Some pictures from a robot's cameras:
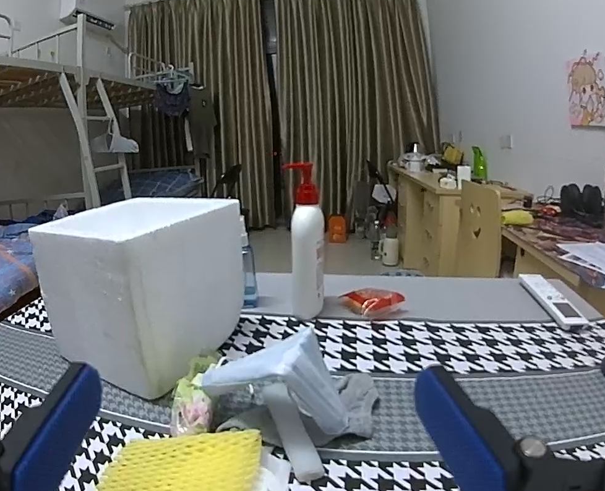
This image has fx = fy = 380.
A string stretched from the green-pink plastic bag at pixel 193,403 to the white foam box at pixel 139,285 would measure 10.7cm.
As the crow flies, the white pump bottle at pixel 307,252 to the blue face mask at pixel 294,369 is 23.8cm.
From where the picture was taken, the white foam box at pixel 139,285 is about 28.8cm away.
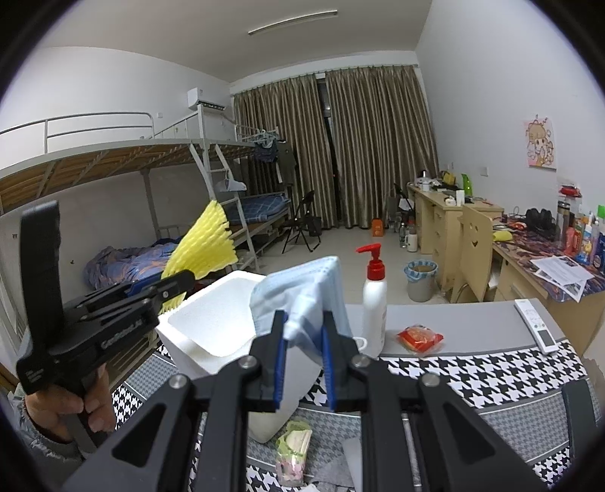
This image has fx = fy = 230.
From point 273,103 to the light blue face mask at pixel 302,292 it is 424.3cm.
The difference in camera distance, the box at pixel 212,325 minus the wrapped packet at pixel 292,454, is 14.7cm.
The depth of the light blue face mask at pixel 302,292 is 11.1cm.
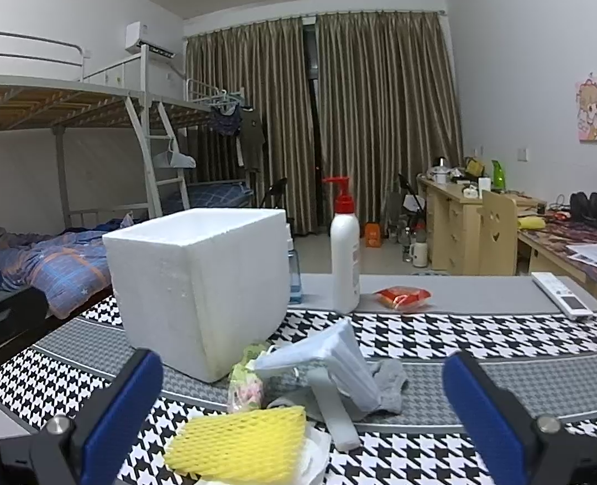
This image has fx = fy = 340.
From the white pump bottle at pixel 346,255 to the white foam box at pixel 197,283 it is 23.2cm.
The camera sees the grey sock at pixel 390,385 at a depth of 30.9cm.
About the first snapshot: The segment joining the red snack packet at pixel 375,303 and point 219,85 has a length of 383.6cm.
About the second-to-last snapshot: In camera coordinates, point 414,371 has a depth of 32.0cm.
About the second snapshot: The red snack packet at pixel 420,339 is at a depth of 35.6cm.
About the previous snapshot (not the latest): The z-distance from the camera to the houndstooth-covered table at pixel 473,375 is 26.9cm.
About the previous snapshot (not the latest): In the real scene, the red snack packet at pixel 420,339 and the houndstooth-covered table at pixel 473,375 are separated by 12.4cm, point to point.
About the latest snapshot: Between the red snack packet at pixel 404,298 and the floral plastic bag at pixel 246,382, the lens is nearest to the floral plastic bag.
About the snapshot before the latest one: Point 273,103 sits 336.0cm from the camera.
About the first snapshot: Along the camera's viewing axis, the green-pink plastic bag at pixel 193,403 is 28.1cm out.
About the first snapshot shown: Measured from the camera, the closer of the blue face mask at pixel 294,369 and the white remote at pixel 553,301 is the blue face mask.
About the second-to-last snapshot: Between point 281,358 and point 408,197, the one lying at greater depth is point 408,197.
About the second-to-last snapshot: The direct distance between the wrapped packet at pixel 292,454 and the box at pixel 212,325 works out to 23.0cm.
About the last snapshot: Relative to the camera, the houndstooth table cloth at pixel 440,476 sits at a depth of 20.1cm.
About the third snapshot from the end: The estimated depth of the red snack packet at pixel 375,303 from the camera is 49.2cm.
